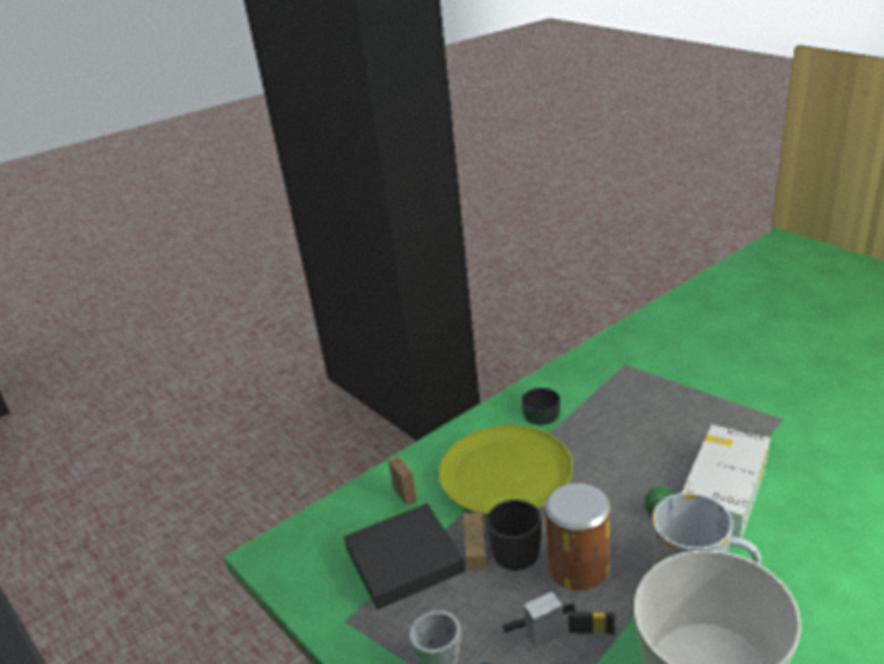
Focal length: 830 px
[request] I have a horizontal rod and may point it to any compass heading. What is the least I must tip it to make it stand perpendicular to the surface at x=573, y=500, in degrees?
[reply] 90 degrees
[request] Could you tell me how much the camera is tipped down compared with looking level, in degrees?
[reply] 31 degrees
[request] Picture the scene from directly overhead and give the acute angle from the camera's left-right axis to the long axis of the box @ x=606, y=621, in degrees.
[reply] 9 degrees
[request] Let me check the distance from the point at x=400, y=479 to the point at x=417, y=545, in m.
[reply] 0.107 metres
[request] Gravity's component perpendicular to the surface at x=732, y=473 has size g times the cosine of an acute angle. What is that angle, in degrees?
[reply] 0 degrees
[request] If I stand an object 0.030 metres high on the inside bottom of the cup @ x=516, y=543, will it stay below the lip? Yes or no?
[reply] yes
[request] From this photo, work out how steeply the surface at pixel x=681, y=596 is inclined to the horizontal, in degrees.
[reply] 78 degrees
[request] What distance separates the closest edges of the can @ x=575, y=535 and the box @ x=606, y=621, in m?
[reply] 0.050 metres
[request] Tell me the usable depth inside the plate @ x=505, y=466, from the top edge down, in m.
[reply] 0.012 metres
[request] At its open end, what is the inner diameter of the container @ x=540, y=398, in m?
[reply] 0.057 metres
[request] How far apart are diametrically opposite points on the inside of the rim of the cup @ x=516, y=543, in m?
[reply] 0.059 metres
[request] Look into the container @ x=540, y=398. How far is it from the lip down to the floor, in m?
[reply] 0.022 metres
